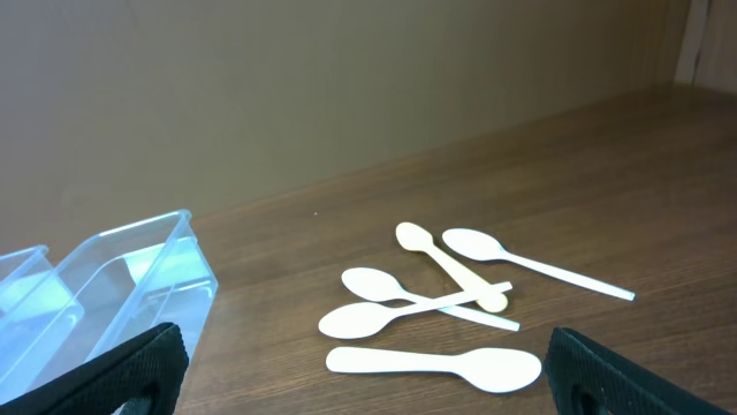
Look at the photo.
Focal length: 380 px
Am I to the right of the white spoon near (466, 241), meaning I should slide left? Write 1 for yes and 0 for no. 0
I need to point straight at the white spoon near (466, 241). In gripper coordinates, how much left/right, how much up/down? Go 105 mm to the right and 126 mm down.
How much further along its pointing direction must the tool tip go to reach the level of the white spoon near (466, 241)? About 272 mm, forward only.
